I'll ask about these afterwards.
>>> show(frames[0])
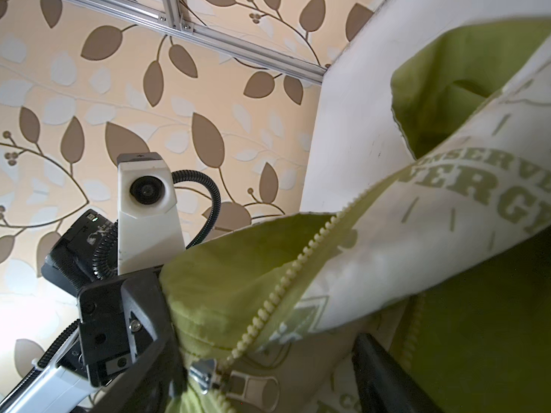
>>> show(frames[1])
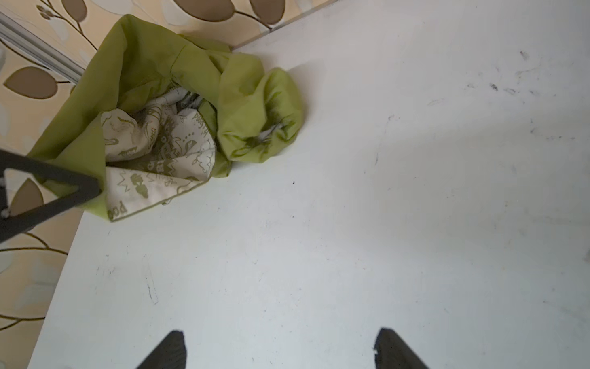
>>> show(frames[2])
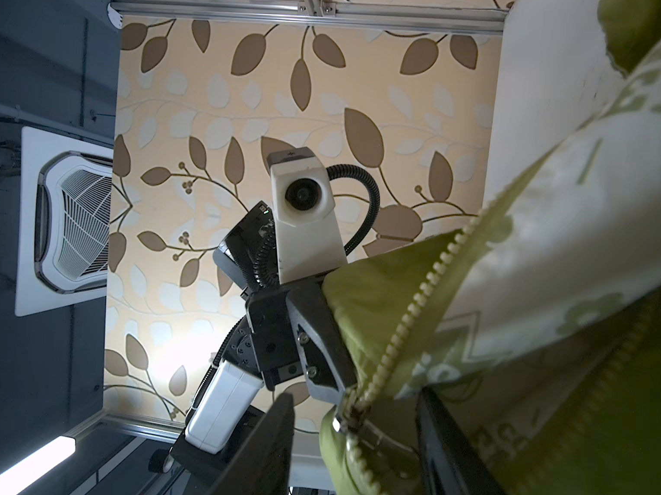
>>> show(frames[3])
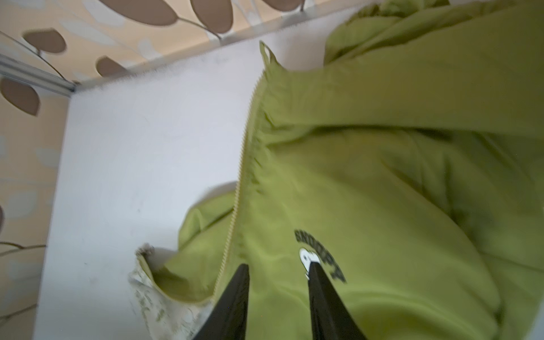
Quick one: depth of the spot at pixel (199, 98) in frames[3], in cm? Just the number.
34.2
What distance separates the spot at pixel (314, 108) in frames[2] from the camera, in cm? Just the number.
70.8
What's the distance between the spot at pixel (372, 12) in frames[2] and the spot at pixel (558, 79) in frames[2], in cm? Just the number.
46.7
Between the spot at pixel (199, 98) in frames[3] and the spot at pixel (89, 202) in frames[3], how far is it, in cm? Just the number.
34.4
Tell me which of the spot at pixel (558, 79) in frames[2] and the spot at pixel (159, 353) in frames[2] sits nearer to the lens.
spot at pixel (558, 79) in frames[2]
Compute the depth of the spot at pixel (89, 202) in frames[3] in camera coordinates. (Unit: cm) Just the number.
42.0
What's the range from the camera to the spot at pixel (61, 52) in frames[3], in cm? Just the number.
41.6
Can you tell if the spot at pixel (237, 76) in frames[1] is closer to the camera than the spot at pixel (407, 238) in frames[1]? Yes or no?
No
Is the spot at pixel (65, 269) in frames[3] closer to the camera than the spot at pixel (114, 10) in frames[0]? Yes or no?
Yes
